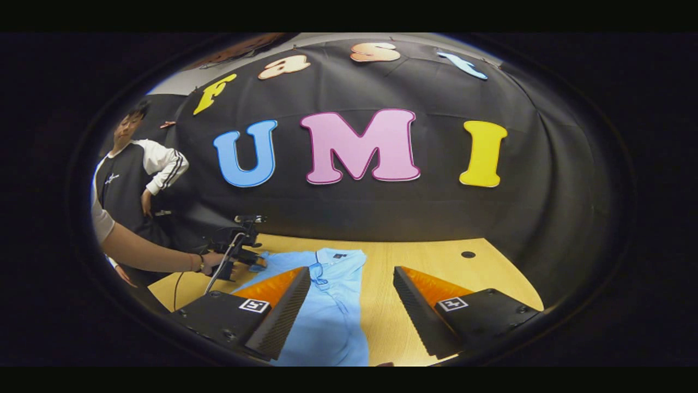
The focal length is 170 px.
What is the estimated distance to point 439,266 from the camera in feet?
1.497

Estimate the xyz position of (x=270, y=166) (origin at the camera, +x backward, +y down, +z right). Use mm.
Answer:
(-522, -174, -283)

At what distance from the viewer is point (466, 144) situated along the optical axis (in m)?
0.377

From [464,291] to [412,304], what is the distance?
4.1 centimetres

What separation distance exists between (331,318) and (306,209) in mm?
444

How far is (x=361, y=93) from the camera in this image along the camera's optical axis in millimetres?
356

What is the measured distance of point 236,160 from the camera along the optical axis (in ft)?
1.701

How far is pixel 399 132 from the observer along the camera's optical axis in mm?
407

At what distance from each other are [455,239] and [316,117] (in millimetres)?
752

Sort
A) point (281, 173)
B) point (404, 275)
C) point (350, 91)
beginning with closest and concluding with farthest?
point (404, 275)
point (350, 91)
point (281, 173)

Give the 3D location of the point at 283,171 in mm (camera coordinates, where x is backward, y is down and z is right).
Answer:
(-528, -149, -227)

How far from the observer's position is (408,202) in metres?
0.539

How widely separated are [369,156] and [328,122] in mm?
172

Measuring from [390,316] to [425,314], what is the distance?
295 mm

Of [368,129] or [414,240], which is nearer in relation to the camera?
[368,129]

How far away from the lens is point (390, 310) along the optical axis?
0.986ft

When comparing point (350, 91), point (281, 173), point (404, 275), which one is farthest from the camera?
point (281, 173)

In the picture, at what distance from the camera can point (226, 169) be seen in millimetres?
545

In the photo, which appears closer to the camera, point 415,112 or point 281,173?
point 415,112

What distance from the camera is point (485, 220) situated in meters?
0.512

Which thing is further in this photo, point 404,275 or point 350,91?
point 350,91

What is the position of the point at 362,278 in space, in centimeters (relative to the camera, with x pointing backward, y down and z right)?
(-45.4, 23.2, 3.9)

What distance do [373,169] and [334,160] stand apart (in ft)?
0.402
